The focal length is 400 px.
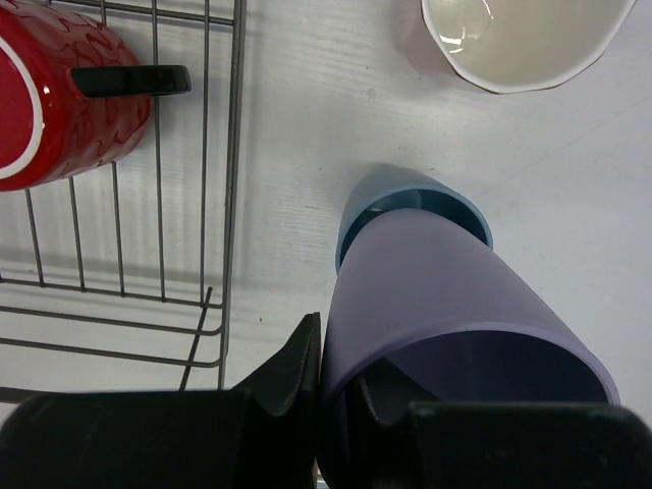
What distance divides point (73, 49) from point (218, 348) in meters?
0.243

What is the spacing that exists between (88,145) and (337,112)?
14.9cm

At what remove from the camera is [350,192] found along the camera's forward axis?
0.290m

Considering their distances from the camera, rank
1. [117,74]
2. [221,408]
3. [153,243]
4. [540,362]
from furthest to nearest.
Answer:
[153,243] → [117,74] → [540,362] → [221,408]

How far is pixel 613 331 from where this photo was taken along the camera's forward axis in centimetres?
34.4

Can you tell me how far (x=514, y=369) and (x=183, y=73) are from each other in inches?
8.13

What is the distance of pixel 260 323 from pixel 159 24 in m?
0.225

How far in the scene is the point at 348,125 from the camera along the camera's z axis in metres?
0.272

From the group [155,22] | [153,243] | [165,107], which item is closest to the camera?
[155,22]

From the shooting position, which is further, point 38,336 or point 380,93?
point 38,336

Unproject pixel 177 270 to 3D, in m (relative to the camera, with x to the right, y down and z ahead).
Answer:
(-0.123, 0.015, 0.314)

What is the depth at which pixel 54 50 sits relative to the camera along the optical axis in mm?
167

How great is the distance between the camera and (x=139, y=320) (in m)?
0.333

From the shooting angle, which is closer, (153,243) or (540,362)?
(540,362)

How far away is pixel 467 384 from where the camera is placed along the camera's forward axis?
0.145 meters

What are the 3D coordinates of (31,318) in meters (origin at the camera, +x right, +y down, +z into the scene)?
(-0.254, 0.057, 0.332)

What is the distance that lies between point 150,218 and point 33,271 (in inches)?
4.39

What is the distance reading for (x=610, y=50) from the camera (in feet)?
0.842

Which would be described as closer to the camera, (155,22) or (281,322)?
(155,22)

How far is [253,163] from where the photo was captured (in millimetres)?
281

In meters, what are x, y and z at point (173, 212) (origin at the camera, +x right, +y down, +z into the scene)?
(-0.118, -0.028, 0.295)

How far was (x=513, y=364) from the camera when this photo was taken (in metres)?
0.136

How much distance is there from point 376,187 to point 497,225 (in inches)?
3.91
